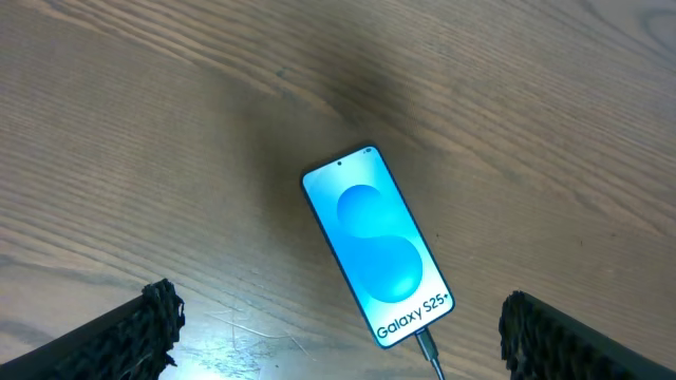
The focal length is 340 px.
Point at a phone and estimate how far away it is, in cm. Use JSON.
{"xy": [399, 289], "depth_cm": 28.1}
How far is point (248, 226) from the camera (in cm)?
27.9
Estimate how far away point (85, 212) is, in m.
0.262
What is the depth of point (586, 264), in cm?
32.3
